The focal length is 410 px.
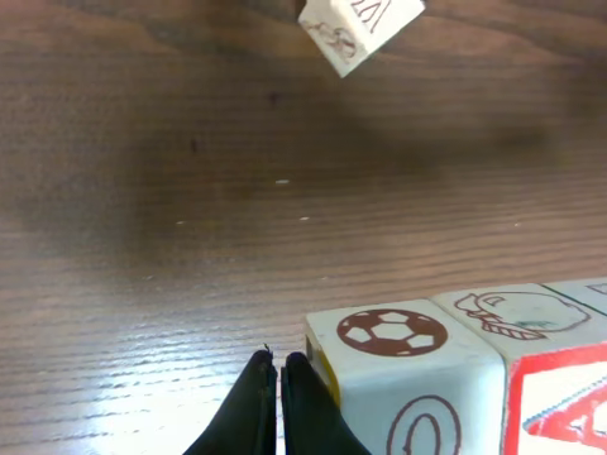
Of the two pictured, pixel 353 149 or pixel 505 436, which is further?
pixel 353 149

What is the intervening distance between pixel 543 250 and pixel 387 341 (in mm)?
159

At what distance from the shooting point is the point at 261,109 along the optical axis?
167 mm

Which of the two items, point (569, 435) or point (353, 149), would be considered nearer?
point (569, 435)

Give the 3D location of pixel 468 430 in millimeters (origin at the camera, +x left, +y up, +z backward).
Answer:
(-32, -39, -80)

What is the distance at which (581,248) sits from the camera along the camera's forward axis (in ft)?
0.705

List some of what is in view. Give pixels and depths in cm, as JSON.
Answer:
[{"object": "football-print end block", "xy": [405, 367], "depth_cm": 7.7}]

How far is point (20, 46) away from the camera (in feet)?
0.465

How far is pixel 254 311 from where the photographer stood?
0.548ft

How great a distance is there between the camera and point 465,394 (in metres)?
0.078

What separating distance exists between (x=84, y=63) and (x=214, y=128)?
0.174 ft

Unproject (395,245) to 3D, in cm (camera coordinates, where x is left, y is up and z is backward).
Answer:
(-4.0, -0.8, -18.5)

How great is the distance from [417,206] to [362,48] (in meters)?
0.074

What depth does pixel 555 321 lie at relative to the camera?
0.093m

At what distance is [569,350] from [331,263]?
0.102 m

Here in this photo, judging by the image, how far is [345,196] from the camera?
0.178 metres

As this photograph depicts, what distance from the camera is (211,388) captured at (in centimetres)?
16.2
